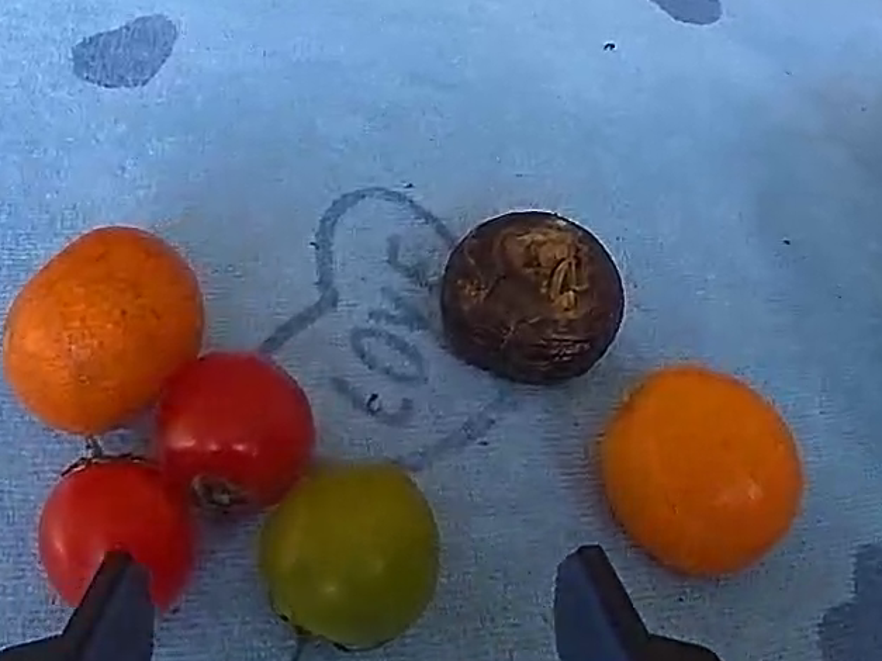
Prompt: What should the robot do to move the green tomato @ (350, 547) to where the orange @ (695, 459) is? Give the distances along the camera's left/right, up/down and forward/back. (in cm)
Response: right 6.2 cm, up 1.1 cm, forward 1.3 cm

Prompt: Is the width of the green tomato @ (350, 547) over 1.8 cm? True or false?
Response: true

